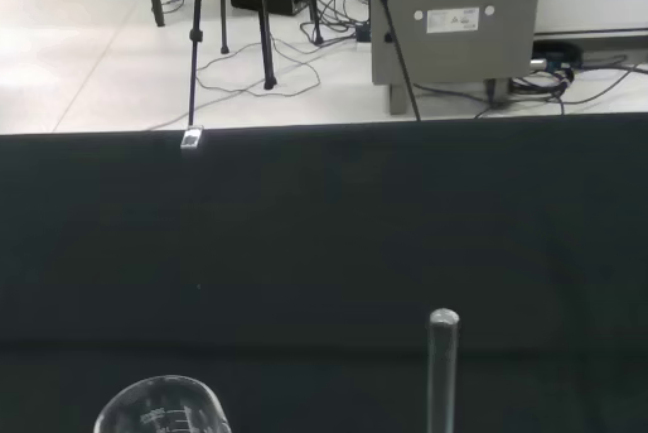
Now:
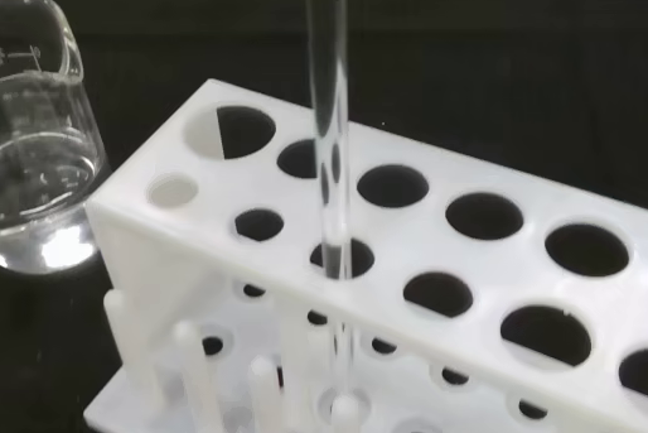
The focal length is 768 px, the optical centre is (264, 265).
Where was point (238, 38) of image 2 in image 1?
[318, 349]
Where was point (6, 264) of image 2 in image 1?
out of view
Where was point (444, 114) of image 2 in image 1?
[487, 431]
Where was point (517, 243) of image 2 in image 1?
out of view
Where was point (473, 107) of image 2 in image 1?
[509, 426]
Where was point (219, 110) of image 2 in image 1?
out of view
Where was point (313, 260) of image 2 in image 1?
out of view
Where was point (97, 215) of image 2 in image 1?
out of view
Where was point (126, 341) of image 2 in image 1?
out of view
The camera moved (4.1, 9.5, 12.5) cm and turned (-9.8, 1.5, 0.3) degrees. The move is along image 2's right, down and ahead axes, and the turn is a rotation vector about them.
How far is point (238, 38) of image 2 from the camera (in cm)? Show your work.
Match in image 1: (318, 349)
Lens distortion: small
Corrected for the turn = (318, 349) rotated by (9.8, -1.5, -0.3) degrees = (298, 217)
Shift in y = 217 - 38 = 179 px
Pixels from centre = 217 - 265 = -48 px
Depth = (focal length * move down - pixels from centre * move ahead) / shift = (768 * 9.5 - (-48) * 12.5) / 179 = (7296 - (-600)) / 179 = 7896 / 179 = 44.1 cm
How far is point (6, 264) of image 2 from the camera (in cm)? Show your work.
Match in image 1: out of view, so can't triangulate
Depth ~ 33.8 cm
